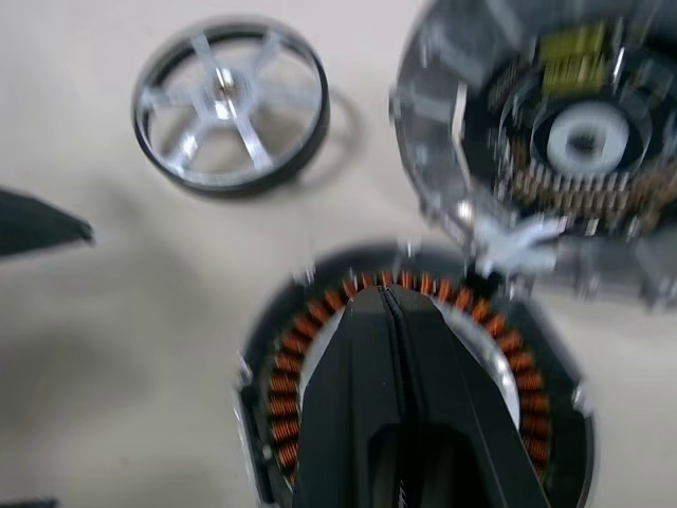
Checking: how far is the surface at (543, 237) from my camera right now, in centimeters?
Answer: 11.3 centimetres
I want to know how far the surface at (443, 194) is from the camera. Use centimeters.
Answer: 12.1 centimetres
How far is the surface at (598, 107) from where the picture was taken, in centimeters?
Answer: 8.9 centimetres
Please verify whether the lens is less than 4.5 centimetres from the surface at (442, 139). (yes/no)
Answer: no
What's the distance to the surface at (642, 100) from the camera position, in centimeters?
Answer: 8.4 centimetres
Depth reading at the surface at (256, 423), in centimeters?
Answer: 10.7 centimetres
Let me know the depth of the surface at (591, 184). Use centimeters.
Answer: 10.0 centimetres
